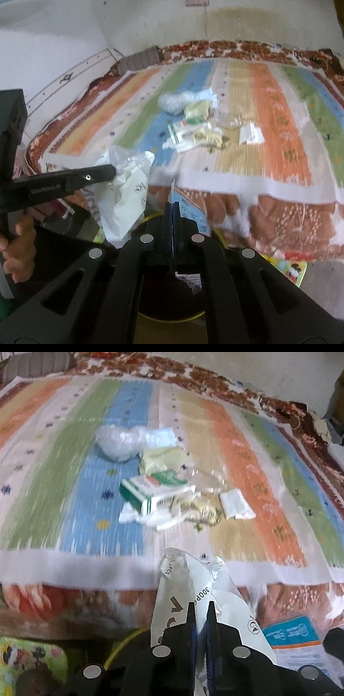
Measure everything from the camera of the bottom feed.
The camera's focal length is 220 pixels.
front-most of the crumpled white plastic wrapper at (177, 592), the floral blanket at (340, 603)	the crumpled white plastic wrapper
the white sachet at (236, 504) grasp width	5 centimeters
